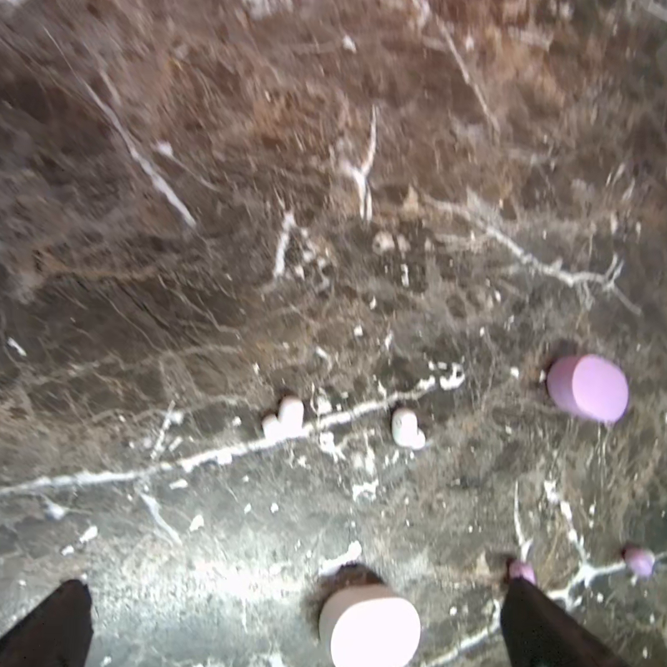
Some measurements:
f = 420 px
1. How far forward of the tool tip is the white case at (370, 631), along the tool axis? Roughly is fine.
Approximately 90 millimetres
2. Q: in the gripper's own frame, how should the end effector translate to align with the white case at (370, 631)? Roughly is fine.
48 millimetres to the right, then 152 millimetres down
